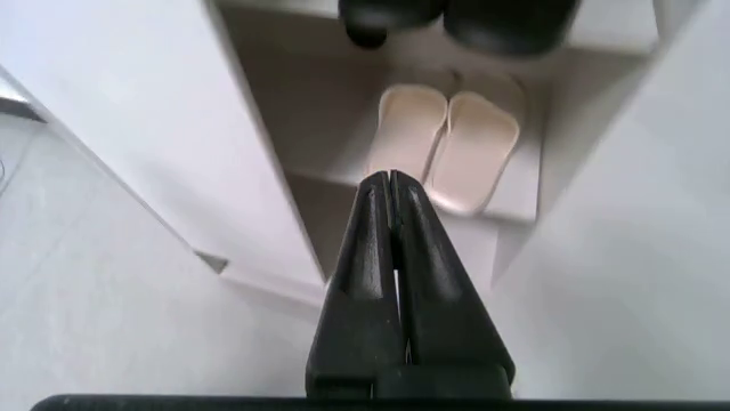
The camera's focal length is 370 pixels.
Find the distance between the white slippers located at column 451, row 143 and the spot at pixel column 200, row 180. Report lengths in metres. approx. 0.327 m
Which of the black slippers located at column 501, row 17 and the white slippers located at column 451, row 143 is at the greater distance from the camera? the white slippers
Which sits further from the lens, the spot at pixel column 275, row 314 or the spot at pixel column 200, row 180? the spot at pixel column 275, row 314
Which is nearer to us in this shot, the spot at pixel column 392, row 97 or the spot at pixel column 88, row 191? the spot at pixel column 392, row 97
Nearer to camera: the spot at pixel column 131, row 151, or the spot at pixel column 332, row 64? the spot at pixel column 131, row 151
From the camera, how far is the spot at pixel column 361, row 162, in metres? approx. 0.515 m
